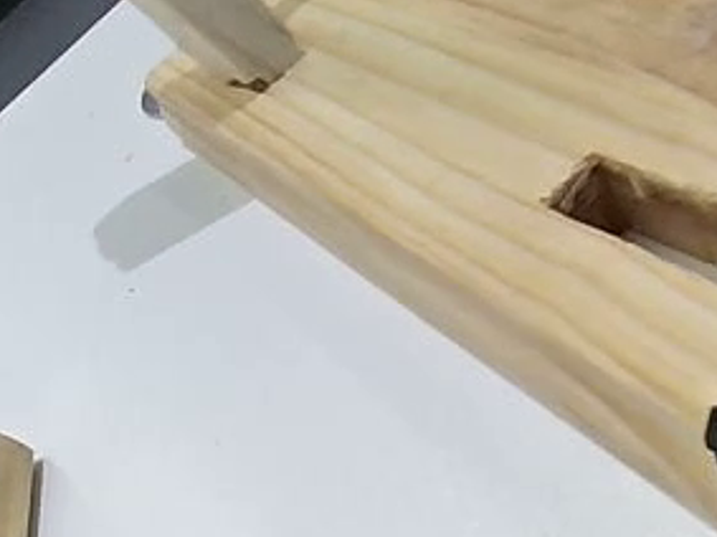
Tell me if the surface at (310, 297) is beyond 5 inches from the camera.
yes

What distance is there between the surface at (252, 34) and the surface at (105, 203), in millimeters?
about 119 millimeters

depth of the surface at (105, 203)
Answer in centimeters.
about 30.7 centimeters

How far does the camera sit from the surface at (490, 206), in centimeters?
about 15.0 centimeters

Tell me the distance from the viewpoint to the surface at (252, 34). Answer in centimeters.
about 21.8 centimeters

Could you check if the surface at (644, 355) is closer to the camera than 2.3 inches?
no

